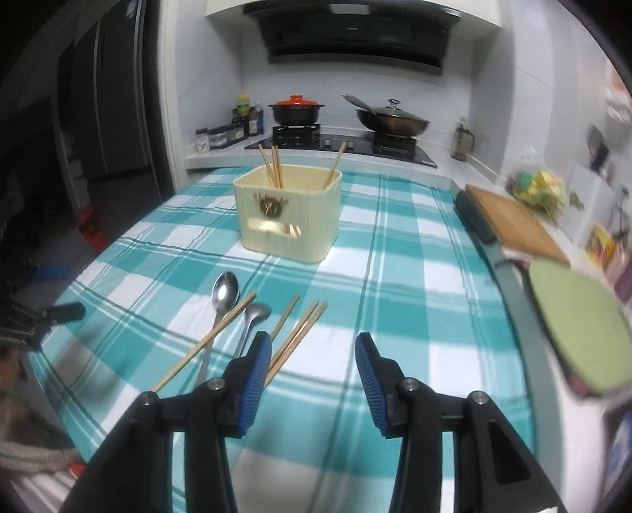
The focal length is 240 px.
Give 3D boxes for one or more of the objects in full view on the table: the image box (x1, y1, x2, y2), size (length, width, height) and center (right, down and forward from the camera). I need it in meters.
1. metal spoon: [233, 303, 271, 358]; [0.075, 0.026, 0.017]; [-0.085, 0.086, 0.281] m

